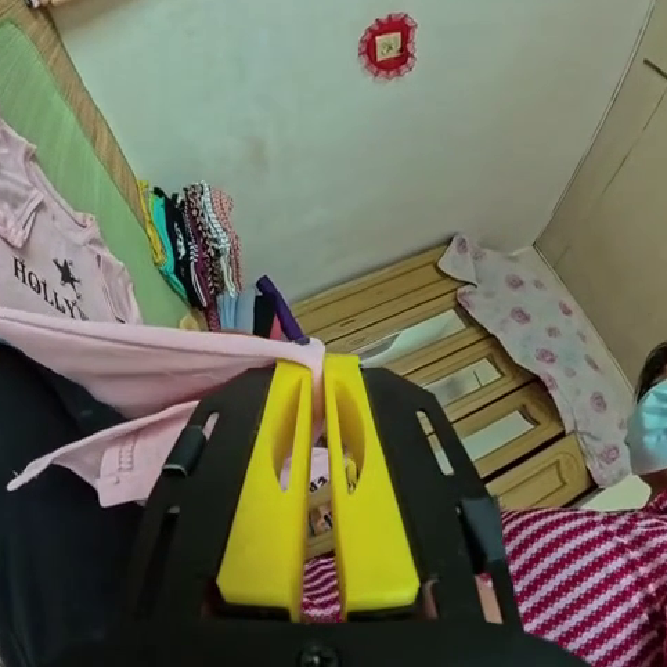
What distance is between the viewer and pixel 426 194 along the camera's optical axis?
6.766 ft

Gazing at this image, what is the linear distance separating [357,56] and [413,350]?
1.530 meters

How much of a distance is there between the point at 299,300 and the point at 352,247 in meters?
0.462

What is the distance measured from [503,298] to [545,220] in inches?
48.06

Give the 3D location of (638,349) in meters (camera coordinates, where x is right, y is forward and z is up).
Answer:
(2.342, 2.461, -0.070)

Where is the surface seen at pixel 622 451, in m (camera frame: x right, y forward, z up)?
(1.605, 1.744, -0.614)

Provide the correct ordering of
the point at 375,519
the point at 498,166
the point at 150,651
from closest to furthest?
the point at 150,651
the point at 375,519
the point at 498,166

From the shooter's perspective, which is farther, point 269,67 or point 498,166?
point 498,166

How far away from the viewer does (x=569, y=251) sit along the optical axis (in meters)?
2.862

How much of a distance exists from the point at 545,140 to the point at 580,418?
1.628m

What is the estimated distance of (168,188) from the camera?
1.350 m

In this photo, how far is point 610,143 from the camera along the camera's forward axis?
2.050 metres

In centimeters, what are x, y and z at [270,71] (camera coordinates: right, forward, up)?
(-20.3, 114.7, 88.7)

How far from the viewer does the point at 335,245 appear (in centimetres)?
211.9

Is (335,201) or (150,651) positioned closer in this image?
(150,651)

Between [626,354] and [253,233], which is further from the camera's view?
[626,354]

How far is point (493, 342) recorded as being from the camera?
219.1 centimetres

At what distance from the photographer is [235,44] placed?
101.7 cm

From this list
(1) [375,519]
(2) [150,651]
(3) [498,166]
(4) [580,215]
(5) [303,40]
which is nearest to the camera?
(2) [150,651]

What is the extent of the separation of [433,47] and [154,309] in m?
1.400

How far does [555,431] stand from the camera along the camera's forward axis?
6.068 ft

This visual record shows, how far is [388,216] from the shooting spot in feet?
6.880

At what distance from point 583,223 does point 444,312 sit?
1.479 m
